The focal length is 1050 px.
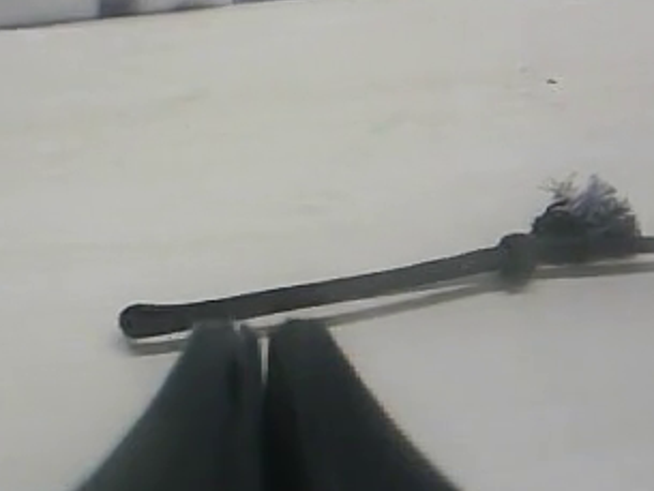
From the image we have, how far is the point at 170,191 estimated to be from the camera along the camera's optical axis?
518mm

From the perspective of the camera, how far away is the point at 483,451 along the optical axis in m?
0.377

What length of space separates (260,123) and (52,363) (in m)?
0.200

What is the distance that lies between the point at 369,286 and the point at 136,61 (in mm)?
266

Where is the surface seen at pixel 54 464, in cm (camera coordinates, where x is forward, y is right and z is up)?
(38.0, -9.7, -7.8)

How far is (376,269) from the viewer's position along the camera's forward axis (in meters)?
0.462

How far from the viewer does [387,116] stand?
0.567m

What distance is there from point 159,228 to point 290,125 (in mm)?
109

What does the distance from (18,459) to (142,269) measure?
11.3cm

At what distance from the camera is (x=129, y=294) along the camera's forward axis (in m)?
0.455

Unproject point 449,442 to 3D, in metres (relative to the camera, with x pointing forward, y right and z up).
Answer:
(0.382, 0.043, -0.069)

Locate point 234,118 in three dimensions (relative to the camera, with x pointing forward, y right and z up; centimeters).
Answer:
(57.3, -5.1, 6.9)

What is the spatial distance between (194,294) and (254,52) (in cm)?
23.3

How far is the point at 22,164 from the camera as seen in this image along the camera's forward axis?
0.547 meters

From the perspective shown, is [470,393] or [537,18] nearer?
[470,393]

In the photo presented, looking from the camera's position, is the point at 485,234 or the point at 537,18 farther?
the point at 537,18

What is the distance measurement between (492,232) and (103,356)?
0.180 m

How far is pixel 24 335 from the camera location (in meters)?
0.436

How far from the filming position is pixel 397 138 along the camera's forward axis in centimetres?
54.8

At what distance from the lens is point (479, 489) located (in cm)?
36.4
